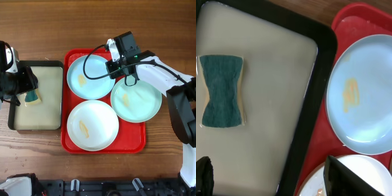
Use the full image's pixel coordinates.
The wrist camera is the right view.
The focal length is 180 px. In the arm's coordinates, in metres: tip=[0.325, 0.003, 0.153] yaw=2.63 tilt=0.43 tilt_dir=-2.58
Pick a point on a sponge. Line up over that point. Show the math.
Sponge: at (222, 91)
Spot straight below the gripper: (243, 117)
Offset right in the image ≈ -0.027 m
Offset up in the image ≈ 0.035 m
Image right, in the arm's axes = (cos(yaw), sin(yaw)) = (cos(2.63), sin(2.63)) = (-0.872, 0.490)
Image up, in the arm's axes = (-sin(yaw), cos(yaw)) = (-0.490, -0.872)
Move = offset right × image right + offset up × image up = -0.027 × (-0.872, 0.490) + 0.035 × (-0.490, -0.872) = (0.006, -0.044) m
Goal = tip + move = (0.325, 0.003) + (0.006, -0.044) = (0.331, -0.041) m
Distance to move = √(0.006² + (-0.044)²) = 0.044 m
Lined up before the move (within 0.02 m)? 0.044 ≥ 0.02, so no
